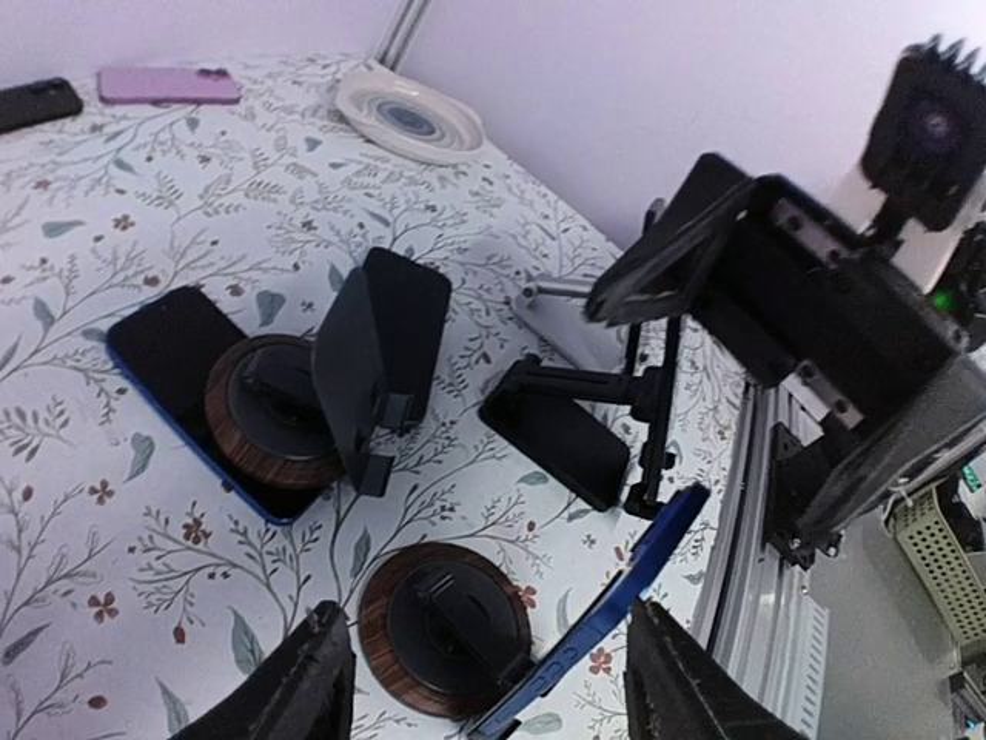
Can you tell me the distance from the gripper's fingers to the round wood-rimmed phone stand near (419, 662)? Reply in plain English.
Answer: The gap from the gripper tips to the round wood-rimmed phone stand near (419, 662) is around 15.2 centimetres.
